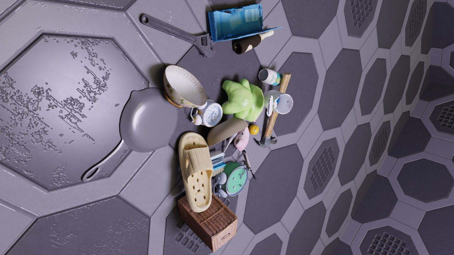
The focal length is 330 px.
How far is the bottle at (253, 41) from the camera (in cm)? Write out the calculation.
Edge pixels: (232, 49), (274, 33)
Actual span parallel to the image plane ≈ 15.3 cm
Span in the image = √((274 - 232)² + (49 - 33)²) = 45 px
Distance = focal length × actual span / span in the image = 330 × 15.3 / 45 = 112.2 cm
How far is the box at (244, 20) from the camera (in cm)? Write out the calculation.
Edge pixels: (211, 38), (281, 27)
Actual span parallel to the image plane ≈ 22.1 cm
Span in the image = √((281 - 211)² + (38 - 27)²) = 71 px
Distance = focal length × actual span / span in the image = 330 × 22.1 / 71 = 102.7 cm
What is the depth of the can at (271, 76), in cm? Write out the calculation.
Edge pixels: (258, 73), (281, 80)
Actual span parallel to the image plane ≈ 9.2 cm
Span in the image = √((281 - 258)² + (80 - 73)²) = 24 px
Distance = focal length × actual span / span in the image = 330 × 9.2 / 24 = 126.5 cm
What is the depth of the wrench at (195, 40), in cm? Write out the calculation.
Edge pixels: (142, 14), (215, 52)
Actual span parallel to the image plane ≈ 23.2 cm
Span in the image = √((215 - 142)² + (52 - 14)²) = 82 px
Distance = focal length × actual span / span in the image = 330 × 23.2 / 82 = 93.4 cm
